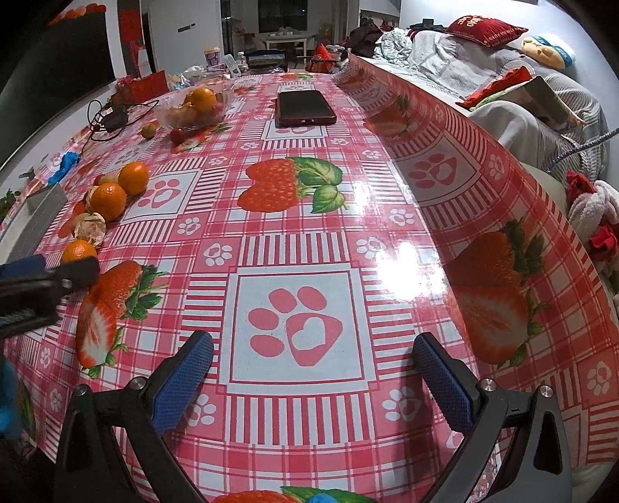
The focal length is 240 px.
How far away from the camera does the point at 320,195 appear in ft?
0.57

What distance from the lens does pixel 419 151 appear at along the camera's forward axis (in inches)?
7.70

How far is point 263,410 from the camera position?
91mm

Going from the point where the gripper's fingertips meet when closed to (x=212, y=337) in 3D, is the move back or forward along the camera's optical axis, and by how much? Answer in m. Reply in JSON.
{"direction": "back", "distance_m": 0.018}

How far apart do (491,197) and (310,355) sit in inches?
6.10

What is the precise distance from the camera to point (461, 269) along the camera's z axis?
0.13m

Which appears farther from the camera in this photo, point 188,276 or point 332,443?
point 188,276

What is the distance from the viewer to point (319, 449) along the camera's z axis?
7.9cm

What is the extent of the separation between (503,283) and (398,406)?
92mm

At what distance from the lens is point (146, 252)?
0.14 meters

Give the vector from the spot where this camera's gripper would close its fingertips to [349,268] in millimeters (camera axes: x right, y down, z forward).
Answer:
(21, -34, 7)

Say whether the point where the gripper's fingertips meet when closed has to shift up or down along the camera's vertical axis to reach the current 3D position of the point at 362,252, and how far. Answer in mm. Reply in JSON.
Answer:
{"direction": "up", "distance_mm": 44}

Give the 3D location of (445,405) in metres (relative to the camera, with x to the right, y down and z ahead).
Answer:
(0.051, 0.054, 0.069)

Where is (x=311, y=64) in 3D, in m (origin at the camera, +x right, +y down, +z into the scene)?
(-0.008, -1.949, 1.717)

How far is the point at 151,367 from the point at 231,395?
4.9 centimetres

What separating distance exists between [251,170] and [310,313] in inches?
5.55

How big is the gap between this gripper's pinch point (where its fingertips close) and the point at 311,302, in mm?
17

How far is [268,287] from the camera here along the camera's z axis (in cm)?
12.9

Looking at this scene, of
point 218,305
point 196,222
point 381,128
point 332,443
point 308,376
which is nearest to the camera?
point 332,443

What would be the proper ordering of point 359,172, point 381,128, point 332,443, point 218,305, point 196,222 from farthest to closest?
point 381,128 > point 359,172 > point 196,222 > point 218,305 > point 332,443

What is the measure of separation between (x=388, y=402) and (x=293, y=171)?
18.3 centimetres

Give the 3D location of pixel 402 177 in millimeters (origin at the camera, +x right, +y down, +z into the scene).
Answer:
(80, -76, 189)

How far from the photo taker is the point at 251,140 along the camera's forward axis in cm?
23.6

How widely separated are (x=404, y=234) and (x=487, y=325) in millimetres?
80

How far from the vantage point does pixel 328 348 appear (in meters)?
0.11

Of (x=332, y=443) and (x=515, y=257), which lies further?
(x=515, y=257)
